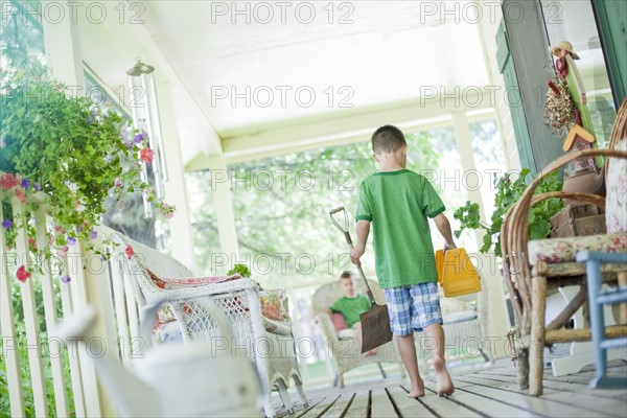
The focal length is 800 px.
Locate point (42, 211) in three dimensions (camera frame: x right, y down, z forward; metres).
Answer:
(-1.03, 0.01, 3.03)

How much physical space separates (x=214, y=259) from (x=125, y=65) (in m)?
4.70

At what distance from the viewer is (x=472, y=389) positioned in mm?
3412

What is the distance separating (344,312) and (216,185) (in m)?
2.07

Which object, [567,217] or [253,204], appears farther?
[253,204]

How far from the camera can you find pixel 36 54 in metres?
5.39

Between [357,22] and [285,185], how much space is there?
212 inches

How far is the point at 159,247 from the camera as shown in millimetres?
8648

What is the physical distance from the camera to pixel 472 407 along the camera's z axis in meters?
2.53

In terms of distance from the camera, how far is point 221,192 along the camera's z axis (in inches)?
338

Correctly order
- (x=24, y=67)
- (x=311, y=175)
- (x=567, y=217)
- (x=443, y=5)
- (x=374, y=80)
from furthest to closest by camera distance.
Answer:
(x=311, y=175) → (x=374, y=80) → (x=443, y=5) → (x=24, y=67) → (x=567, y=217)

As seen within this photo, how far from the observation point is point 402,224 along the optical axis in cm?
340

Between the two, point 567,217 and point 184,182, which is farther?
point 184,182

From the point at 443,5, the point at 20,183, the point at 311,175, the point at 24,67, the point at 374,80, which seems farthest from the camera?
the point at 311,175

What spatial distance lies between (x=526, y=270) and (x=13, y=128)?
1.76m

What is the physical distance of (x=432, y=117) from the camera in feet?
27.8

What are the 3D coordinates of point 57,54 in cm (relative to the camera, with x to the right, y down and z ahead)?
(-126, -76, 395)

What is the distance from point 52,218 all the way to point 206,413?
6.42ft

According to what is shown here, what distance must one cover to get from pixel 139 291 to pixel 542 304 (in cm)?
158

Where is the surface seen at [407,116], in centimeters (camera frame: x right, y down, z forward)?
(99, -98, 846)

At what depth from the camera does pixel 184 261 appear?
20.3 ft

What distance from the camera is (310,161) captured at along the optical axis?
37.9 ft
